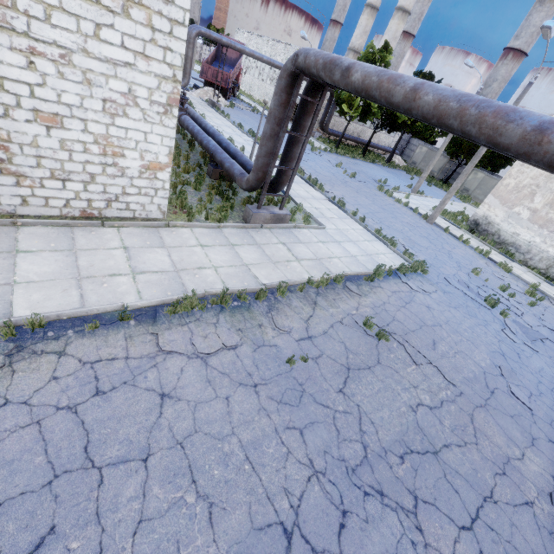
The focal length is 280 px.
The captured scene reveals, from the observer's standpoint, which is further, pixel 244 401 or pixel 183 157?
pixel 183 157

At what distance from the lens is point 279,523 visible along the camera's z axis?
3.73 m

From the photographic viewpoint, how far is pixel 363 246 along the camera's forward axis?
1221cm

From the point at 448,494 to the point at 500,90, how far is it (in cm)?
10262

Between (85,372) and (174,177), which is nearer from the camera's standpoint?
(85,372)

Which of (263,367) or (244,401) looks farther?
(263,367)

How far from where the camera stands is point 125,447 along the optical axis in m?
3.81

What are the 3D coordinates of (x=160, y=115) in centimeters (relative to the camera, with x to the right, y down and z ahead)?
(-285, -395, 678)

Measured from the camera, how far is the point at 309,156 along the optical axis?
2378 centimetres

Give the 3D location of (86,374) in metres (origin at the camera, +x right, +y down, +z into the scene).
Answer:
(-3.00, 1.54, 4.37)

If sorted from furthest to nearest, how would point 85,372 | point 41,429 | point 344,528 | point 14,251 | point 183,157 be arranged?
point 183,157, point 14,251, point 85,372, point 344,528, point 41,429

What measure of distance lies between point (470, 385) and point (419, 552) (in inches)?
181

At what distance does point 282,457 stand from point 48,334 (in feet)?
14.3

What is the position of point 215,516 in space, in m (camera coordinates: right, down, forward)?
(-0.80, 3.08, 3.57)

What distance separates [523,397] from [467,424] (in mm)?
2786

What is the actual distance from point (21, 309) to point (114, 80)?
4.99m

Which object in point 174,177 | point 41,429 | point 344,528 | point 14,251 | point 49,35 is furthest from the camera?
point 174,177

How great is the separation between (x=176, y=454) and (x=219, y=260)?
492 cm

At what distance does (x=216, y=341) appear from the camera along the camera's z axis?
561 centimetres

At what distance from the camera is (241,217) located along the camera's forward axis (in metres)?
10.4

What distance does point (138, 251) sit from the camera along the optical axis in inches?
274

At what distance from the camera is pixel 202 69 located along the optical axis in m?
29.3

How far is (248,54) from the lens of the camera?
80.3 feet
